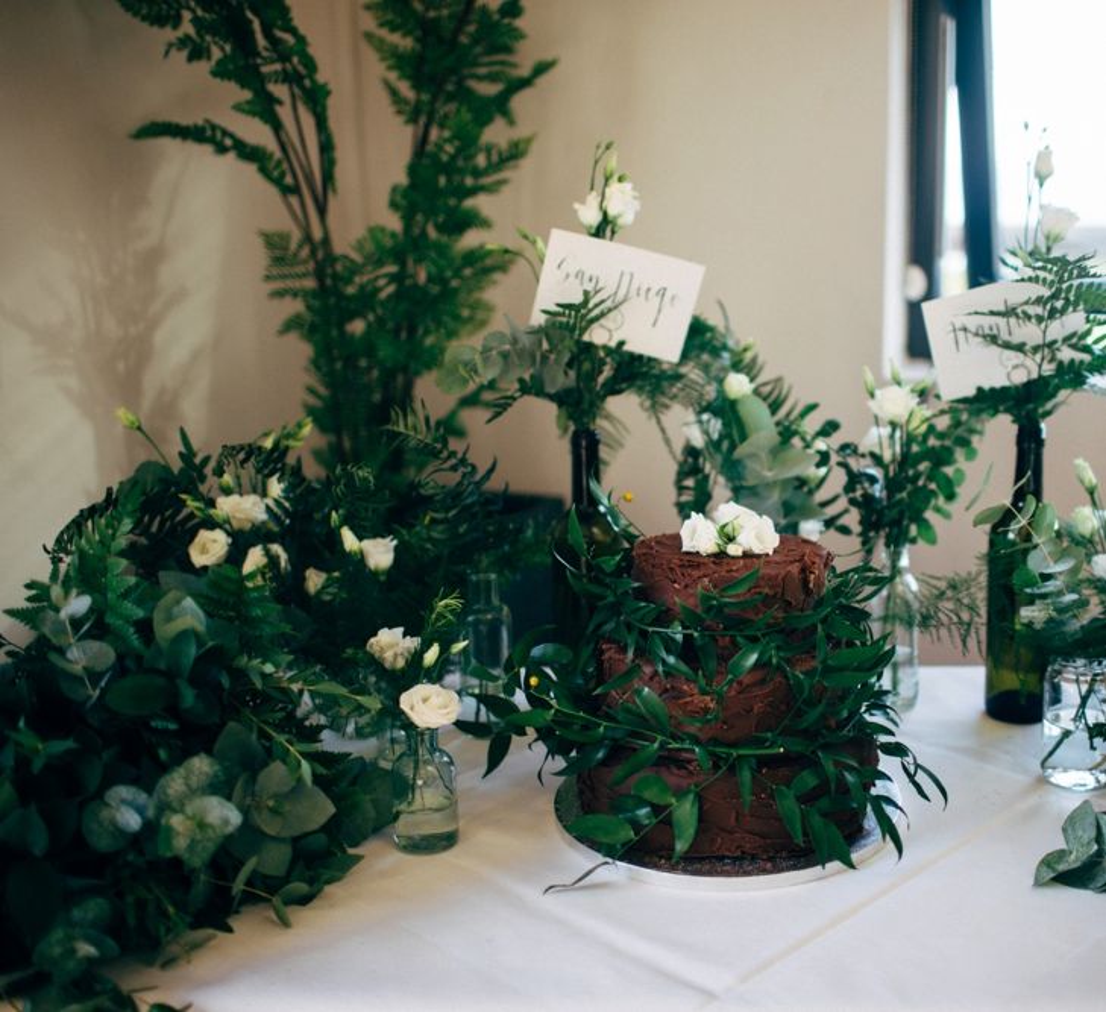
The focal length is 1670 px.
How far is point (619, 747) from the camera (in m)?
1.35
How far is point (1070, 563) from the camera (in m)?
1.48
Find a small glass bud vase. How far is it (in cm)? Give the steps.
Pixel: (898, 627)
Edge pixels: (895, 551), (903, 712)
Span in the image = sqrt((903 - 895)^2 + (712 - 551)^2) = 161 px
Physical span: about 16.2 cm
Depth = focal length * physical span / span in the image = 1670 * 16.2 / 161 = 168.0 cm
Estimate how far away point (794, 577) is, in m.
1.35
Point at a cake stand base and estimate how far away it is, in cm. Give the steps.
Pixel: (721, 865)
Edge pixels: (569, 844), (870, 859)
Span in the image = sqrt((870 - 569)^2 + (859 - 844)^2) = 301 px
Physical span: about 23.5 cm
Depth = focal length * physical span / span in the image = 1670 * 23.5 / 301 = 130.4 cm
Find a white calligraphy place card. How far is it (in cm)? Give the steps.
Pixel: (627, 286)
Edge pixels: (545, 260), (691, 319)
Span in the image = sqrt((691 - 545)^2 + (319 - 260)^2) = 157 px
Physical span: about 15.5 cm
Depth = focal length * physical span / span in the image = 1670 * 15.5 / 157 = 164.9 cm
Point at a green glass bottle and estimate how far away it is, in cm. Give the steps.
Pixel: (1006, 601)
Edge pixels: (1009, 722), (1021, 422)
Span in the image = sqrt((1021 - 1009)^2 + (722 - 422)^2) = 300 px
Physical span: about 29.7 cm
Depth = focal length * physical span / span in the image = 1670 * 29.7 / 300 = 165.3 cm
